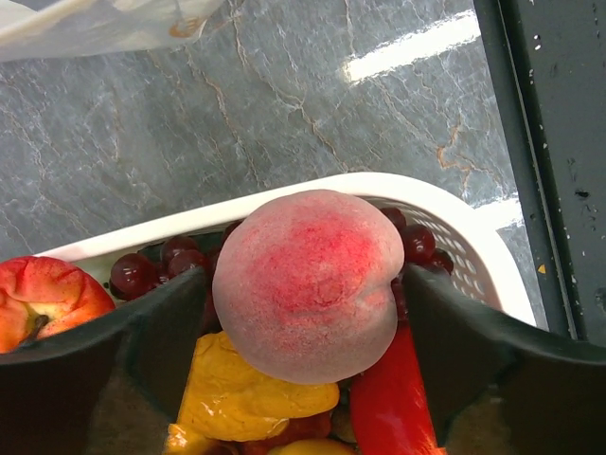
Operator: With respect to the gripper, is the bag at (x=39, y=28) located on the left or on the right? Answer in a sentence.
Robot: To reach the bag at (x=39, y=28), the hand has to go left.
Operator: how far forward along the gripper's axis is the bag at (x=39, y=28) relative to the finger tips
Answer in cm. Answer in a sentence.
Robot: The gripper's remaining advance to be level with the bag at (x=39, y=28) is 18.8 centimeters.
